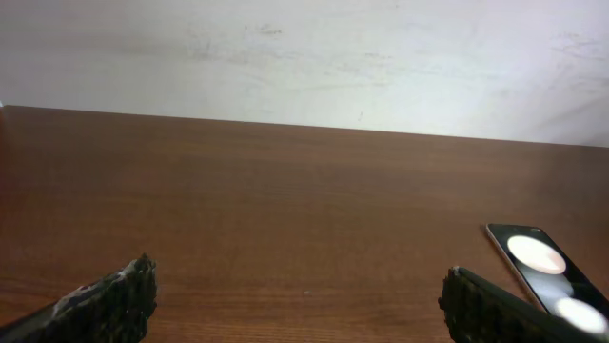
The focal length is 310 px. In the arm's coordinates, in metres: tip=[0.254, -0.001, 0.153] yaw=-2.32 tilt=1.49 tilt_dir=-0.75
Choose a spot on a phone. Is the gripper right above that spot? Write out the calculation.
Phone: at (567, 295)
Where the gripper would land: below the image
Error right in the image ~ 0.271 m
Error up in the image ~ 0.135 m
Image right, in the arm's axes = (cos(yaw), sin(yaw)) = (cos(-2.32), sin(-2.32)) = (-0.681, -0.732)
Image up, in the arm's axes = (-sin(yaw), cos(yaw)) = (0.732, -0.681)
Move = error right * image right + error up * image up = 0.271 * (-0.681, -0.732) + 0.135 * (0.732, -0.681) = (-0.086, -0.290) m
New position = tip + move = (0.254, -0.001) + (-0.086, -0.290) = (0.168, -0.291) m
Distance to move = sqrt((-0.086)**2 + (-0.290)**2) = 0.302 m
Lined up (within 0.02 m)? 0.302 >= 0.02, so no
